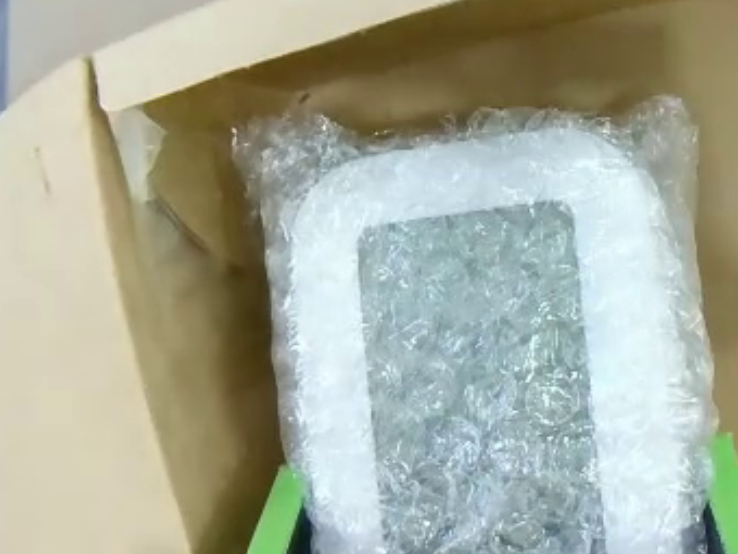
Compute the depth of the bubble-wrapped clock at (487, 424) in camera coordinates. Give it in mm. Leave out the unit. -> 126
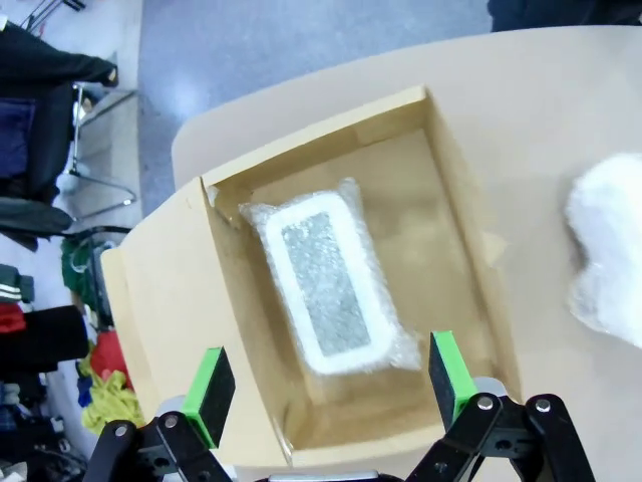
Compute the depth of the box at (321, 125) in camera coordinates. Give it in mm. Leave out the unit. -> 248
